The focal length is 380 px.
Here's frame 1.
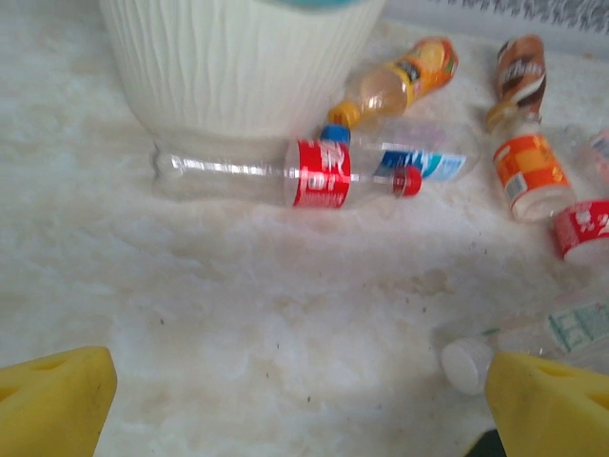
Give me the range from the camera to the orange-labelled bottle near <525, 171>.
0.39 metres
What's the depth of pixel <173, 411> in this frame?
0.25 metres
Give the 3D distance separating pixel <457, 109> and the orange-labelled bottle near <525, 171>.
0.15 metres
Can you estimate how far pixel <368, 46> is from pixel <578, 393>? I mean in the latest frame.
0.54 metres
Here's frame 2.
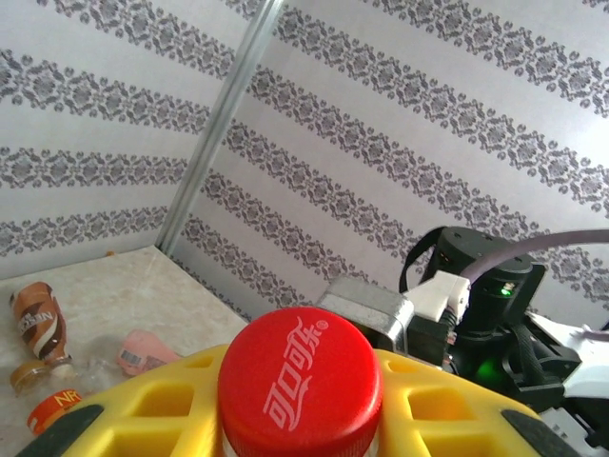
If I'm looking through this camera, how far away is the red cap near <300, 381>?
0.07 metres
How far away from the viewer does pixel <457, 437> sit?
0.06 metres
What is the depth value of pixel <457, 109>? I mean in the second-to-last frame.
0.50 metres
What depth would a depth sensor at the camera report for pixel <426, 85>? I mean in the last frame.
0.71 metres
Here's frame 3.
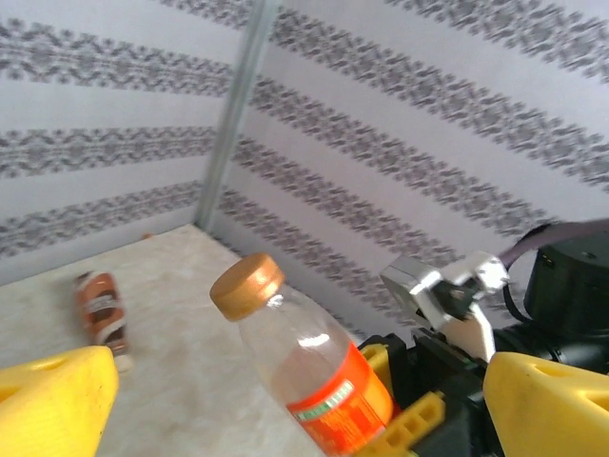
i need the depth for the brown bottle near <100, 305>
0.52 metres
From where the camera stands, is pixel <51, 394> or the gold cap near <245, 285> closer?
pixel <51, 394>
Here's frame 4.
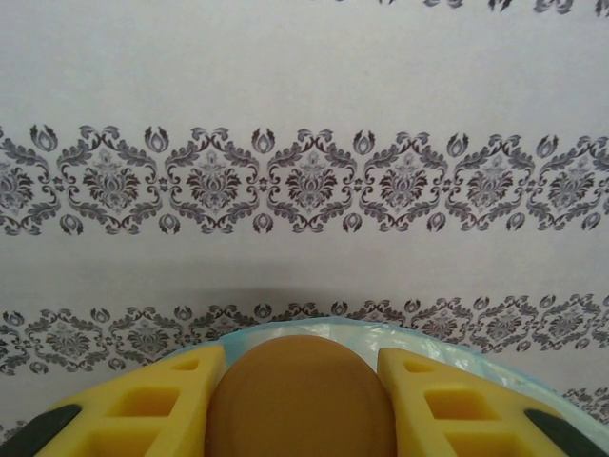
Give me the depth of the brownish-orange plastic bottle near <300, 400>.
0.07 metres
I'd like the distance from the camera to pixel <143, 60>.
0.19 metres
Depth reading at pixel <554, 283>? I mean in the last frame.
0.30 metres
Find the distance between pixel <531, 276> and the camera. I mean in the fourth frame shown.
0.30 metres
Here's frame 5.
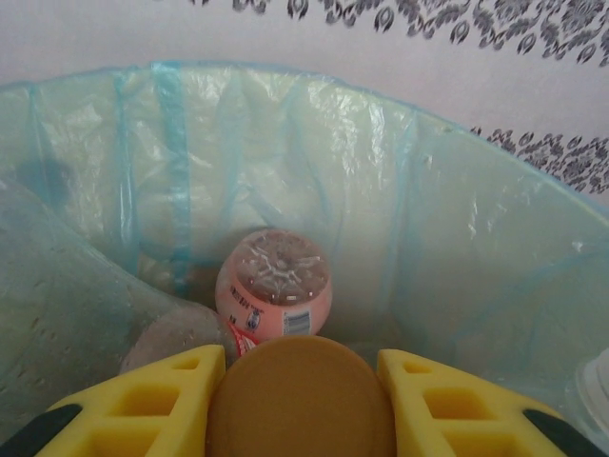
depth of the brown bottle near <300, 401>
0.07 metres
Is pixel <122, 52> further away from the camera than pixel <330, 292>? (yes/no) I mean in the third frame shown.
no
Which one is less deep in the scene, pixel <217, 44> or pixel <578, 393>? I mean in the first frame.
pixel <578, 393>
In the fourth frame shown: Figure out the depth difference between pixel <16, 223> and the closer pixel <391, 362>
0.14 metres
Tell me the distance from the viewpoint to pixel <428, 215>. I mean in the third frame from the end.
0.71 metres
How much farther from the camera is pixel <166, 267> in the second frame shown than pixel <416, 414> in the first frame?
0.61 metres
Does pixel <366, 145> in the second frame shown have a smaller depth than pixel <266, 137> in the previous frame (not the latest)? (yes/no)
no
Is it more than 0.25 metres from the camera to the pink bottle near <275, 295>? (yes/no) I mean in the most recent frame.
no
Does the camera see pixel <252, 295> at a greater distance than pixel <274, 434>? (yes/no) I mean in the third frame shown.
no
